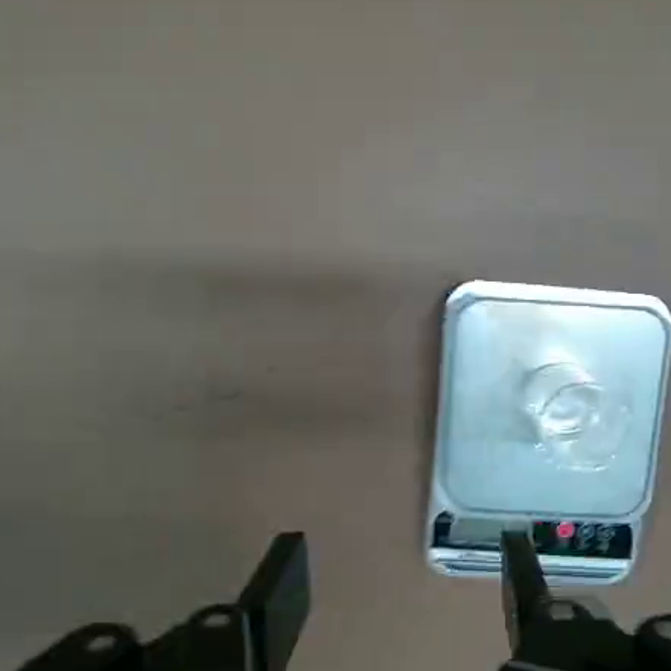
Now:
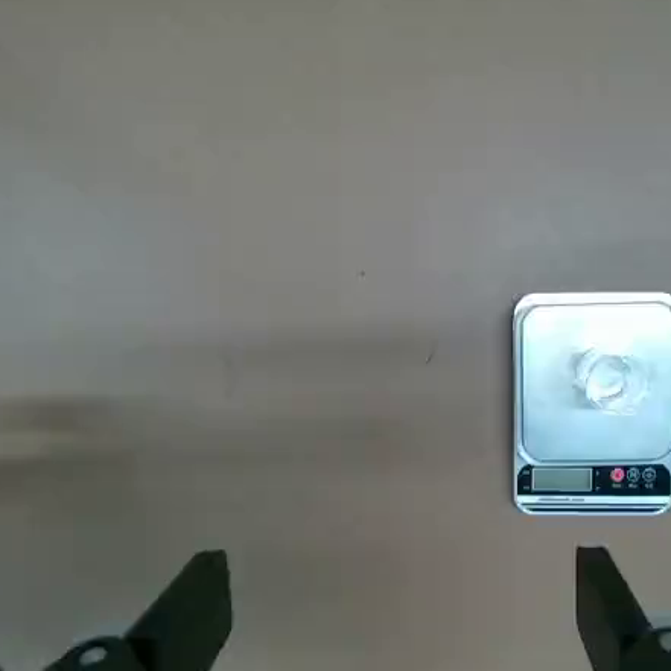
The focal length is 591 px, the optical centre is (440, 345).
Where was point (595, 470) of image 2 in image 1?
[537, 524]
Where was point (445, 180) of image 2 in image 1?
[365, 103]
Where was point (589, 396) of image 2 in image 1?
[541, 430]
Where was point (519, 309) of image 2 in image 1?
[453, 302]
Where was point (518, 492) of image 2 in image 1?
[432, 544]
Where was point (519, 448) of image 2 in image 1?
[438, 488]
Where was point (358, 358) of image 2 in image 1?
[225, 346]
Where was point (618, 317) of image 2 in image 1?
[589, 324]
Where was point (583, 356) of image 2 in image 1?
[535, 374]
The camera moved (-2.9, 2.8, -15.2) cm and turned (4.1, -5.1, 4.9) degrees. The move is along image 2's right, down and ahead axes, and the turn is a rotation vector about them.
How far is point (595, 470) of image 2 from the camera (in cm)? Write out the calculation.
Match in image 1: (537, 524)
Lens distortion: small
Corrected for the turn = (537, 524) rotated by (-4.1, 5.1, -4.9) degrees = (613, 564)
Shift in y = 564 − 470 = 94 px
Pixels from centre = 564 − 345 = 219 px
Depth = (focal length × move down − pixels from centre × move ahead) / shift = (591 × 2.8 − 219 × (-15.2)) / 94 = (1654.8 − (-3328.8)) / 94 = 4983.6 / 94 = 53.0 cm
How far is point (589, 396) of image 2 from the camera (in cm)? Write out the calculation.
Match in image 1: (541, 430)
Lens distortion: small
Corrected for the turn = (541, 430) rotated by (-4.1, 5.1, -4.9) degrees = (607, 464)
Shift in y = 464 − 396 = 68 px
Pixels from centre = 464 − 345 = 119 px
Depth = (focal length × move down − pixels from centre × move ahead) / shift = (591 × 2.8 − 119 × (-15.2)) / 68 = (1654.8 − (-1808.8)) / 68 = 3463.6 / 68 = 50.9 cm
